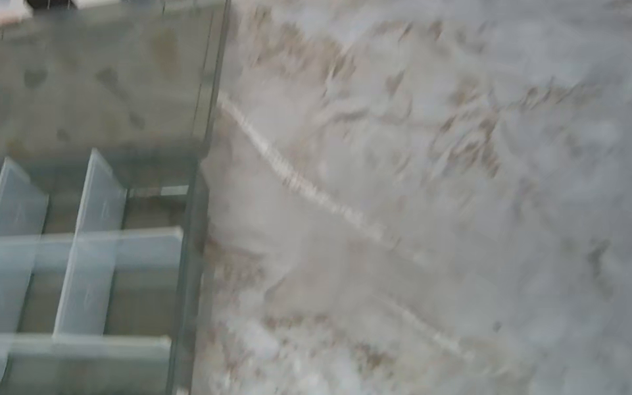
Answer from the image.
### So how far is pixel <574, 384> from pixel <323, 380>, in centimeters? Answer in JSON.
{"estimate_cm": 13.7}

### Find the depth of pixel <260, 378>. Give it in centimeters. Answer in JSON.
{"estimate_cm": 27.3}

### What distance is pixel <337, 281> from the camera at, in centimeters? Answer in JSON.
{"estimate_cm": 30.1}

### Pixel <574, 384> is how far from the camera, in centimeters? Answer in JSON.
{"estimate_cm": 26.7}

